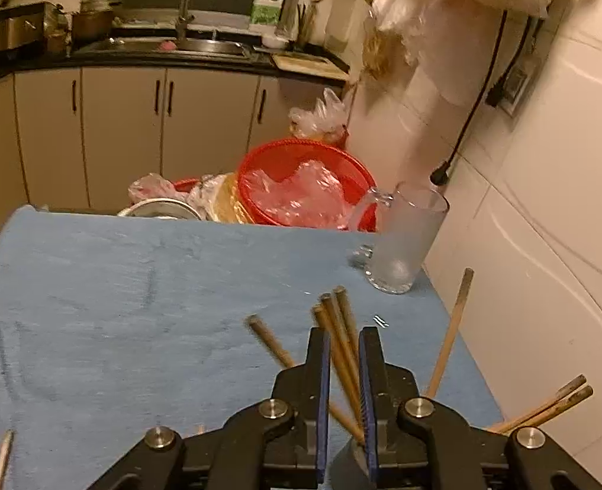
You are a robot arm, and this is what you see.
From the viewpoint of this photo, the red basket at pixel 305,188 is 30 inches away.
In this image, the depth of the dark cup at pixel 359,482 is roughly 9 inches.
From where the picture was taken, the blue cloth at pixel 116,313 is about 15 inches away.
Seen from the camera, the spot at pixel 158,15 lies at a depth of 60 inches.
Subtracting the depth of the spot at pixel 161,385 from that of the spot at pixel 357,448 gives -4 inches.
